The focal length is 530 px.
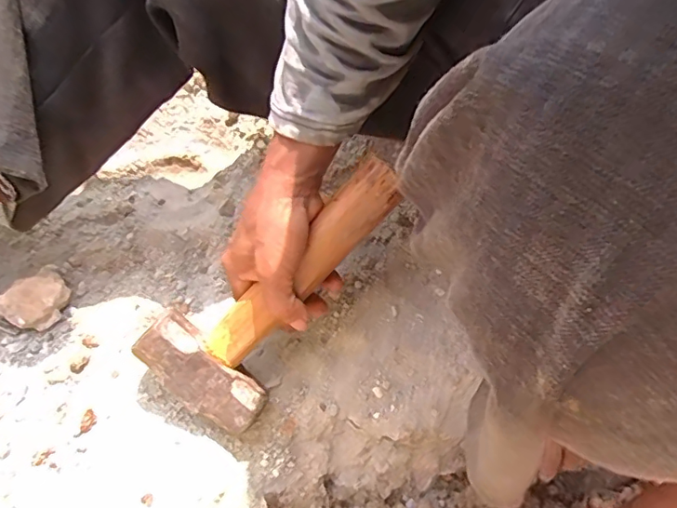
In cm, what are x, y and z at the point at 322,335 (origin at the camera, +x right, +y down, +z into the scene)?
(-1.5, 7.4, 48.3)

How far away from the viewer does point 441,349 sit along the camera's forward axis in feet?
1.546

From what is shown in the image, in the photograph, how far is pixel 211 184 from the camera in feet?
1.910

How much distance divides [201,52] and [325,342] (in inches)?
10.19

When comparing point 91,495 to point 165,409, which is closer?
point 91,495

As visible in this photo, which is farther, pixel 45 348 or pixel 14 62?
pixel 45 348

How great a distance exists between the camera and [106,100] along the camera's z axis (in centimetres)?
42.5

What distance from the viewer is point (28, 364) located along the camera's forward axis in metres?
0.458

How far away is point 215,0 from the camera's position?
37.4cm

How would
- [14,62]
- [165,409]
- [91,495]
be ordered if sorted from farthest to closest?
[165,409]
[91,495]
[14,62]

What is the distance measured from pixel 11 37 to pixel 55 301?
233 millimetres

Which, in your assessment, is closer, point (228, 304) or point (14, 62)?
point (14, 62)

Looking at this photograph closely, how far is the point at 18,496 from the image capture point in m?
0.400

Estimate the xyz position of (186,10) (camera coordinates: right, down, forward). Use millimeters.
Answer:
(-104, -167, 368)

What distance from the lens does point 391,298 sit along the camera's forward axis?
1.643 ft

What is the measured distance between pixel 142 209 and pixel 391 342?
293mm

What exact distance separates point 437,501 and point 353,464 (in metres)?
0.094

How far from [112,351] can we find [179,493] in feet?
0.450

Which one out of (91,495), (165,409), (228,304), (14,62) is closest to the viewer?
(14,62)

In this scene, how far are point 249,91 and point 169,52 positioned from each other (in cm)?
6.8

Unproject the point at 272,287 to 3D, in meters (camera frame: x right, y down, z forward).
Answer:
(-0.048, 0.025, 0.386)

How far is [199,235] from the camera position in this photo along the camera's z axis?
0.542m

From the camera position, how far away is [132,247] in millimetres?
532
